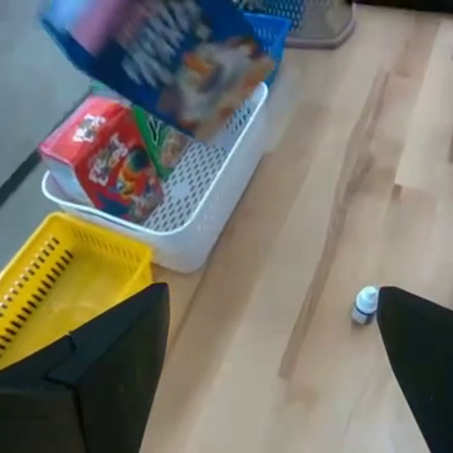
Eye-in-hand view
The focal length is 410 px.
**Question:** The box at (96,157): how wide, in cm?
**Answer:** 7.9 cm

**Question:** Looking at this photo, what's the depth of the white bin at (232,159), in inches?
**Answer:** 13.8 in

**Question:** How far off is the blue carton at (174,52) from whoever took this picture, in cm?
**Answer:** 21.6 cm

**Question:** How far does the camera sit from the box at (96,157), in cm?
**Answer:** 32.2 cm

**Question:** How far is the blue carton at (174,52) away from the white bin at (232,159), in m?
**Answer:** 0.142 m

